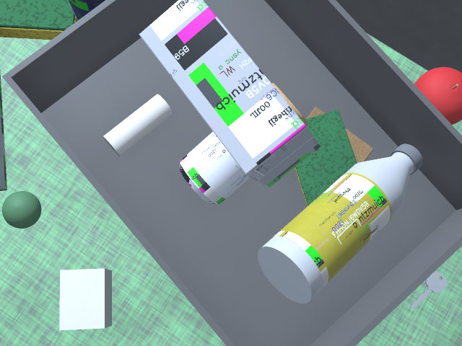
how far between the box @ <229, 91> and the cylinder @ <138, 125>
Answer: ~7.4 inches
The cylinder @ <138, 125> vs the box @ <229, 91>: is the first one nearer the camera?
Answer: nope
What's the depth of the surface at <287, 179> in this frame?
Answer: The surface at <287, 179> sits about 27.4 inches away.
